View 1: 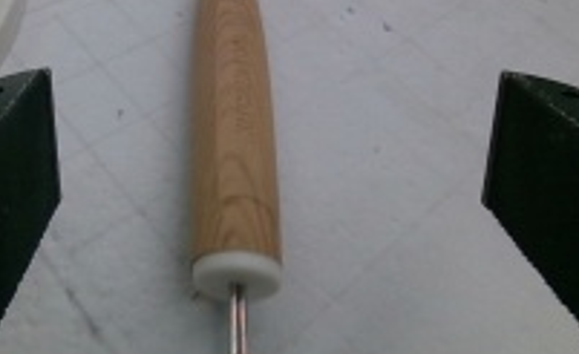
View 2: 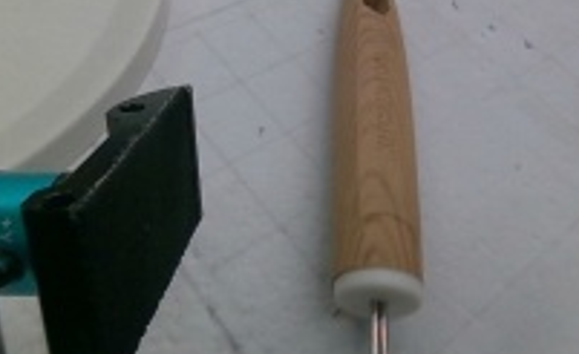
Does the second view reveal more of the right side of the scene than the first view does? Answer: No.
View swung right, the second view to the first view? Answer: Yes.
